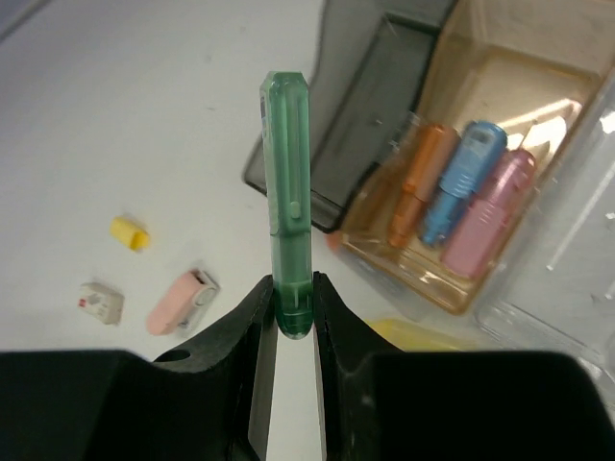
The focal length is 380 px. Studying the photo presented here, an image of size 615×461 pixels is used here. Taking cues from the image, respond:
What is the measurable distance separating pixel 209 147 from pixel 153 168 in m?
0.079

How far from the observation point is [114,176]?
425mm

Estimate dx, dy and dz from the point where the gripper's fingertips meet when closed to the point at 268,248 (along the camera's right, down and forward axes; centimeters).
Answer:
(-2.9, -0.6, 17.4)

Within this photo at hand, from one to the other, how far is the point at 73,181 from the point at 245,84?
273 millimetres

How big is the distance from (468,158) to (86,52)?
469mm

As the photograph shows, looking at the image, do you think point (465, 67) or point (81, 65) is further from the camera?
point (81, 65)

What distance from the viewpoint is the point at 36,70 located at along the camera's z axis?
514 millimetres

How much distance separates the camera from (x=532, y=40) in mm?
218

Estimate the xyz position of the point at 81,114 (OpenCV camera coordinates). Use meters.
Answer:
(-0.280, -0.145, 0.461)

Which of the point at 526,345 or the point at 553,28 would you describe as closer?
the point at 553,28

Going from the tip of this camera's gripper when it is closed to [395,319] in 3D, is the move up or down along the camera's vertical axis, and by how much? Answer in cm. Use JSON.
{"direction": "down", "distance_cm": 4.1}

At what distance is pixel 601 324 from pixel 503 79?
0.158m

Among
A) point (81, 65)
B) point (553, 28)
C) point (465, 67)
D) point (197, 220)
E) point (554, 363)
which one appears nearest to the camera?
point (554, 363)

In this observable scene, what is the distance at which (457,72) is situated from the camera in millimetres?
245

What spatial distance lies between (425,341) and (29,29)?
25.72 inches

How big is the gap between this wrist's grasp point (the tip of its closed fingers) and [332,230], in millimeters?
80

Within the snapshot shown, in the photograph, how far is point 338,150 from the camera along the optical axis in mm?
295

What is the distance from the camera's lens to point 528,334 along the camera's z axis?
22.9cm

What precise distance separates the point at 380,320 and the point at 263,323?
19.0 centimetres

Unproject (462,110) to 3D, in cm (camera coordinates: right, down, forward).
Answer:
(10.2, -8.1, 25.1)

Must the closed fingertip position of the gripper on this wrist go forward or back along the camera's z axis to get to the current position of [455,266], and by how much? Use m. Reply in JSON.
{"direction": "forward", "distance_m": 0.089}

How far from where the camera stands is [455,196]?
23.7cm

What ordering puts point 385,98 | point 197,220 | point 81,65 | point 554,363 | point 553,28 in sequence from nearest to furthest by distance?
point 554,363
point 553,28
point 385,98
point 197,220
point 81,65

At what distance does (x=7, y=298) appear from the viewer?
53.3cm

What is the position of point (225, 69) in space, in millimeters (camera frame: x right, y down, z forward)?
(-78, -153, 352)

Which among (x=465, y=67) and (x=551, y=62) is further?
(x=465, y=67)

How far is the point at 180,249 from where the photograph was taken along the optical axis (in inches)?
14.67
